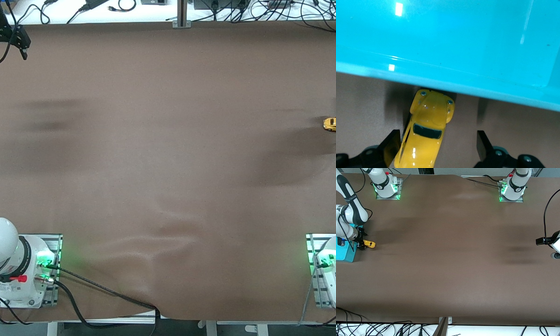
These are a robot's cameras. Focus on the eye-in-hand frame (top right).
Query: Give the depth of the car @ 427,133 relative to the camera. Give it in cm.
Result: 14.0 cm
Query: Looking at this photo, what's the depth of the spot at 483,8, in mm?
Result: 159 mm
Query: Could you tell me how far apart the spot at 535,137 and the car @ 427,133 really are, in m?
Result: 0.158 m
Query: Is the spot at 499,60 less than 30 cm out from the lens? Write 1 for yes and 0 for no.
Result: 1
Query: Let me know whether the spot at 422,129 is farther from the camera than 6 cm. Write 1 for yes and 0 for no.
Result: 1
